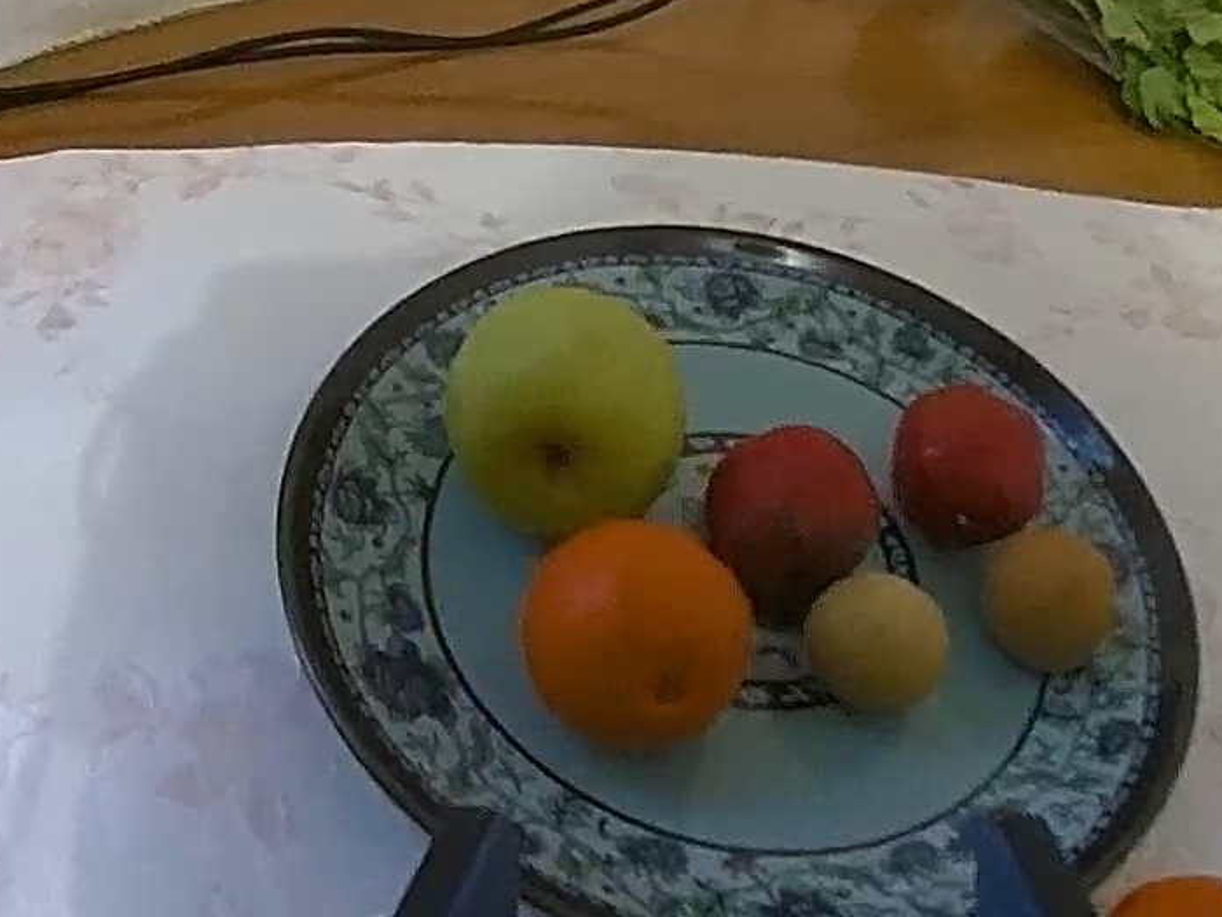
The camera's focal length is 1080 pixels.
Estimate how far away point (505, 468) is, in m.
0.176
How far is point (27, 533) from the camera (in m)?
0.175
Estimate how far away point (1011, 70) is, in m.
0.429
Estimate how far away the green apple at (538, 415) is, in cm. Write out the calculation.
Actual size ≈ 4.1 cm
Edge pixels: (449, 442), (678, 373)
Size in pixels = sqrt((678 - 449)^2 + (442 - 373)^2) = 239 px
Distance = focal length * actual size / size in pixels = 1080 * 4.1 / 239 = 18.5 cm
